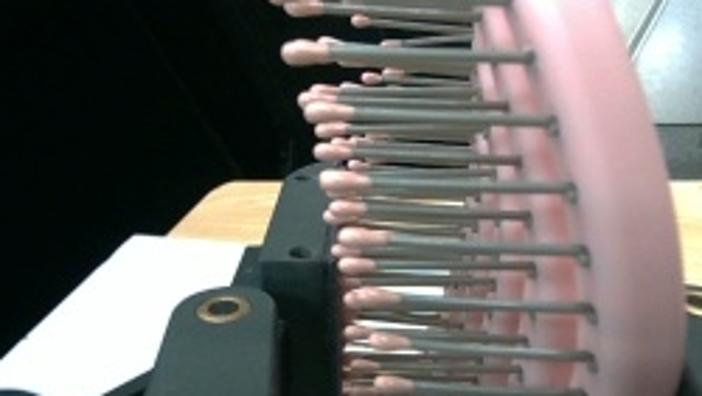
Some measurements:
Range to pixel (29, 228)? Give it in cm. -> 108.4 cm
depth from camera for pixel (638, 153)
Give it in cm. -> 5.7 cm
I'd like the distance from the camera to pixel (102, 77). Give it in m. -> 1.172 m
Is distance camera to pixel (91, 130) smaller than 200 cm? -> yes
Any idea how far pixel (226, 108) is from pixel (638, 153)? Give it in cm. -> 135.7 cm
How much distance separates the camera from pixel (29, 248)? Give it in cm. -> 108.6 cm
